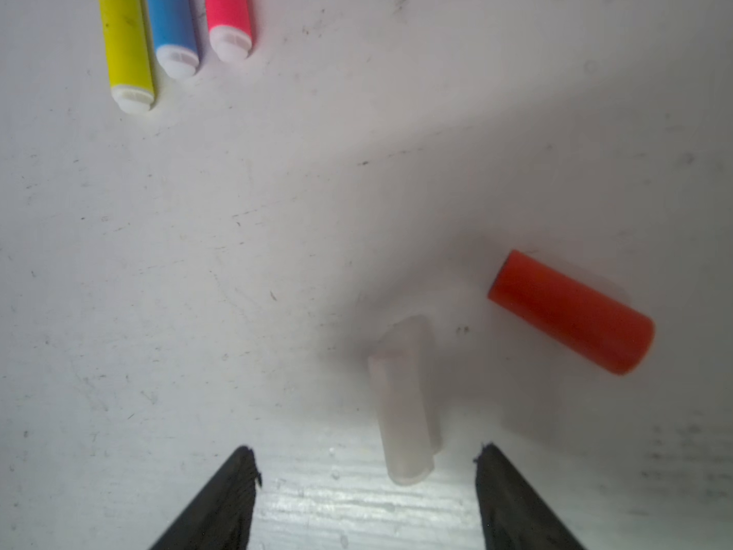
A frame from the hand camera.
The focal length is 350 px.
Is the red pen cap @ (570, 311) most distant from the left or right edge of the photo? left
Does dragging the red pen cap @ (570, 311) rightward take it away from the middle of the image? yes
